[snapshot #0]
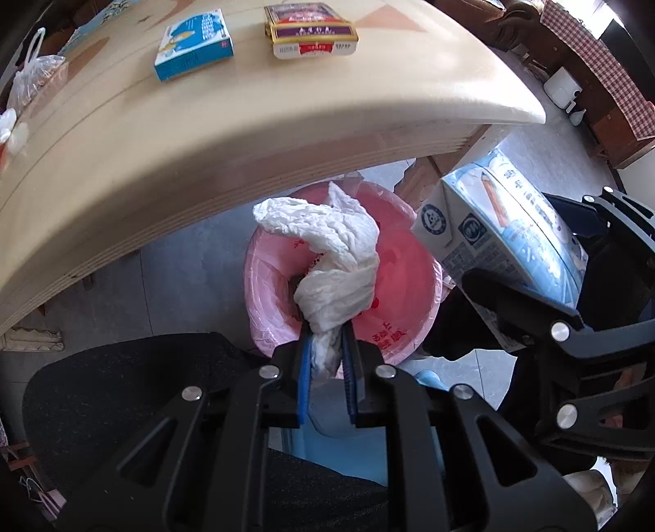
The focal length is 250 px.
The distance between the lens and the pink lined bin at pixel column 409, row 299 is thirty-seven centimetres.
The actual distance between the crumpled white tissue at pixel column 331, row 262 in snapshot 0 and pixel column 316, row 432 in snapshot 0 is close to thirty-seven centimetres.
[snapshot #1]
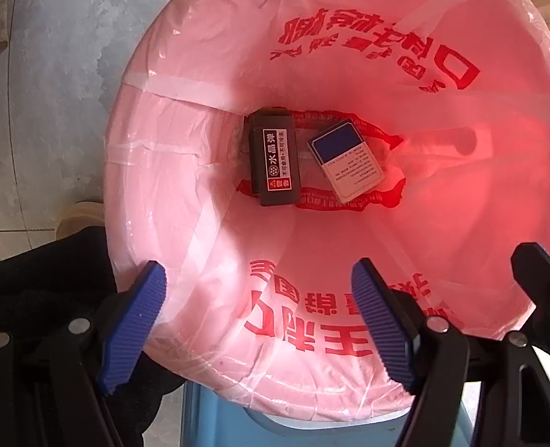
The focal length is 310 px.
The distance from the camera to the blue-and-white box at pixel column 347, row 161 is thirty-four centimetres.
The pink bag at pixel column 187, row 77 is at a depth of twelve centimetres.
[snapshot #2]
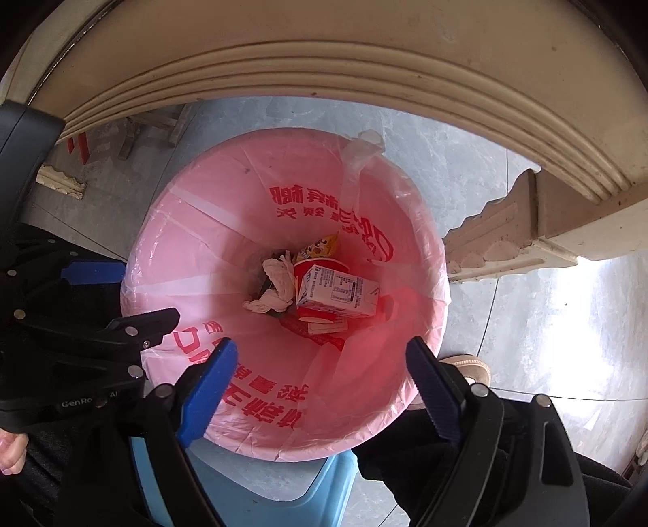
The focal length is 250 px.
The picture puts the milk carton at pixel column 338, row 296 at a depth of twenty-seven centimetres.
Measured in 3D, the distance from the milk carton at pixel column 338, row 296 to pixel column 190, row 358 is seventeen centimetres.
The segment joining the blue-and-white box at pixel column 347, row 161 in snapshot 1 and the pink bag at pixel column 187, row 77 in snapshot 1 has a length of twenty-five centimetres.
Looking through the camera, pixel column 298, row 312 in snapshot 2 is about thirty-five centimetres away.
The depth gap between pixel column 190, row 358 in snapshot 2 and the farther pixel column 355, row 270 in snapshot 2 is twelve centimetres.
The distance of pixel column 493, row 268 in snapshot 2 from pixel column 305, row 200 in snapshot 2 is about twenty-three centimetres.
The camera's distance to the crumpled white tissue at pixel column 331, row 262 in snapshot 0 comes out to eleven centimetres.
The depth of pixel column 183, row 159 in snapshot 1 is fifteen centimetres.
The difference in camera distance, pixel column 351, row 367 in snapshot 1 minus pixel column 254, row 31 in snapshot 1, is four centimetres.
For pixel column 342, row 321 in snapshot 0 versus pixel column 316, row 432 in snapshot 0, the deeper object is pixel column 316, row 432 in snapshot 0.
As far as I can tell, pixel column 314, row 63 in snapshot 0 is fourteen centimetres from the camera.
